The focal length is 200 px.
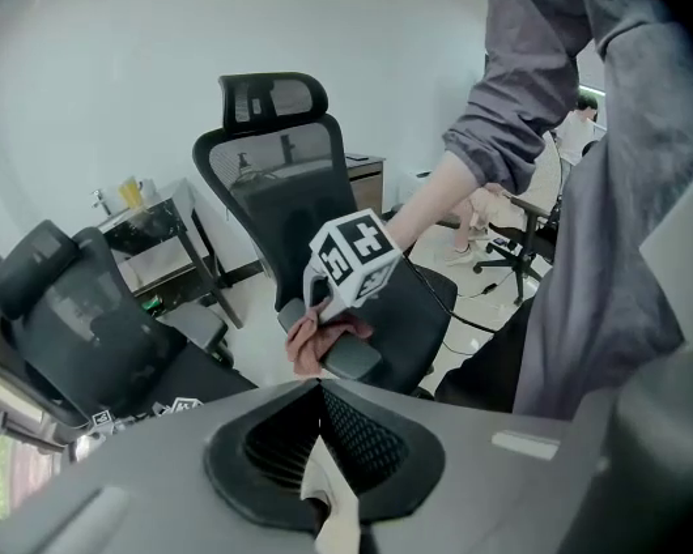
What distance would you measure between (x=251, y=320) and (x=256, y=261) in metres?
0.489

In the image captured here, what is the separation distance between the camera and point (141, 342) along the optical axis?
427 mm

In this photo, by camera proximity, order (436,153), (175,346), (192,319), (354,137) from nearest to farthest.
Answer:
(192,319) → (175,346) → (354,137) → (436,153)

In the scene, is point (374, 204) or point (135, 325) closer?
point (135, 325)

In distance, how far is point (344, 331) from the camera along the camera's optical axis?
1.196ft

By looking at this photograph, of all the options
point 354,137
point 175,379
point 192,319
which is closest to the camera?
point 192,319

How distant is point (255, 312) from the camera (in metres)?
1.186

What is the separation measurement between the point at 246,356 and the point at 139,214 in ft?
2.837

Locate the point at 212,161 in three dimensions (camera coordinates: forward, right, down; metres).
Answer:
(0.311, -0.260, -0.238)

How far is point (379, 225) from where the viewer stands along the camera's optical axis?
224mm

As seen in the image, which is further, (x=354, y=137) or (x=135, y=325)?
(x=354, y=137)

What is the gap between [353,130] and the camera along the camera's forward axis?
4.060 ft

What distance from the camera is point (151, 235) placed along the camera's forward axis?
1.788 feet

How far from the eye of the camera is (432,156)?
5.663 feet

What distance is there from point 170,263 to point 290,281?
3.610ft

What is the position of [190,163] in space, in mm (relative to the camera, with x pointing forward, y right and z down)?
(821, -849, -653)

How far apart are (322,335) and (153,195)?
1.069 m

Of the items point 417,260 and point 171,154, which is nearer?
point 171,154

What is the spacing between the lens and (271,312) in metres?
1.185

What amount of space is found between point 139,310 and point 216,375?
0.358m

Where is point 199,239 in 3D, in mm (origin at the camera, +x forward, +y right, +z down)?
(1057, -935, -251)

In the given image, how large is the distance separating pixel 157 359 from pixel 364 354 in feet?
2.344

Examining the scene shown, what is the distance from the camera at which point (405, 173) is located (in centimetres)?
165.6
